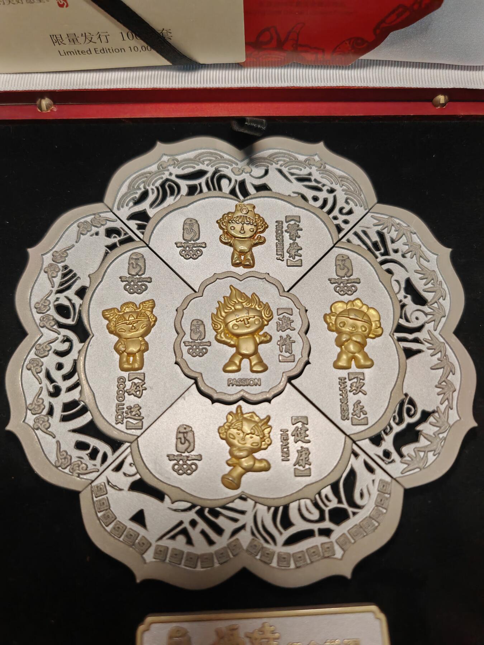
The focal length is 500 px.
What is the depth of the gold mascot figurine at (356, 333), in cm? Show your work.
Edge pixels: (358, 297), (357, 368)
Physical span ≈ 2.9 cm
Span in the image = sqrt((358 - 357)^2 + (368 - 297)^2) = 71 px
Depth = focal length * physical span / span in the image = 500 * 2.9 / 71 = 20.4 cm
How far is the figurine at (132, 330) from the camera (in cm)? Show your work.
Edge pixels: (129, 301), (129, 371)
Physical span ≈ 2.9 cm
Span in the image = 371 - 301 = 70 px
Depth = focal length * physical span / span in the image = 500 * 2.9 / 70 = 20.7 cm
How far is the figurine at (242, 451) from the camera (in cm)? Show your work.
Edge pixels: (237, 405), (237, 489)
Physical span ≈ 3.2 cm
Span in the image = 489 - 405 = 84 px
Depth = focal length * physical span / span in the image = 500 * 3.2 / 84 = 19.0 cm
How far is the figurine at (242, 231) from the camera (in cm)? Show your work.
Edge pixels: (242, 202), (242, 267)
Physical span ≈ 2.8 cm
Span in the image = 267 - 202 = 65 px
Depth = focal length * physical span / span in the image = 500 * 2.8 / 65 = 21.5 cm
